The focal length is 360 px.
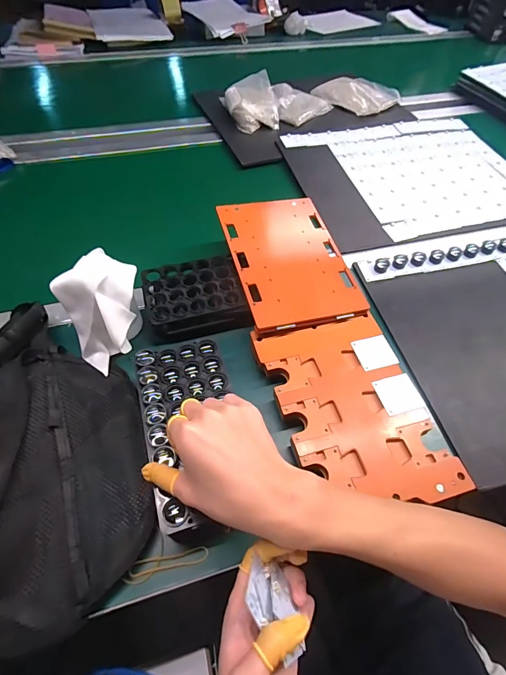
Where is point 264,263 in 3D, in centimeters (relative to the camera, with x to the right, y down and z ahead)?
(1.6, -10.5, 50.6)

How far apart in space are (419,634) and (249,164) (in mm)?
827

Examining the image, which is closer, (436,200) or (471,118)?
(436,200)

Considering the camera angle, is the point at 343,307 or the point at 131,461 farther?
the point at 343,307

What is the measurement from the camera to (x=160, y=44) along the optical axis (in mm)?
1111

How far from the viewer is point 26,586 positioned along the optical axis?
1.046ft

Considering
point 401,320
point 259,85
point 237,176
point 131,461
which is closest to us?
point 131,461

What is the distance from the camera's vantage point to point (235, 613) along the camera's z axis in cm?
26.9

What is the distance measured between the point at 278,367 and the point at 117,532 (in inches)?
9.68

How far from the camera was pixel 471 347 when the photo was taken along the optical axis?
1.696 ft

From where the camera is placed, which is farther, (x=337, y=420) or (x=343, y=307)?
(x=343, y=307)

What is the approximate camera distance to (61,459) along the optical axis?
1.275 ft

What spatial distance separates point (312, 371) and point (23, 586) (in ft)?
1.158

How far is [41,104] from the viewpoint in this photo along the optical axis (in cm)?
107.6

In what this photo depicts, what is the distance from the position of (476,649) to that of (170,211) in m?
0.906

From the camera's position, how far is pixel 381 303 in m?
0.545

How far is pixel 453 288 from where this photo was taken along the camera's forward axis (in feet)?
1.862

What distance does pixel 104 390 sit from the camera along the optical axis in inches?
17.29

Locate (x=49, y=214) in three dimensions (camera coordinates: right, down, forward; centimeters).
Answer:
(-44.7, -27.1, 78.6)

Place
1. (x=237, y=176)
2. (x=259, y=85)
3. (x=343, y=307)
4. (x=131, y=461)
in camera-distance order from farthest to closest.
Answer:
(x=259, y=85), (x=237, y=176), (x=343, y=307), (x=131, y=461)

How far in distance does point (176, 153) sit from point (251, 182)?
0.167 m

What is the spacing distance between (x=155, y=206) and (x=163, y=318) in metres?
0.445

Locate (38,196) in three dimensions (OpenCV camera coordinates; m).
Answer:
(-0.457, -0.301, 0.765)
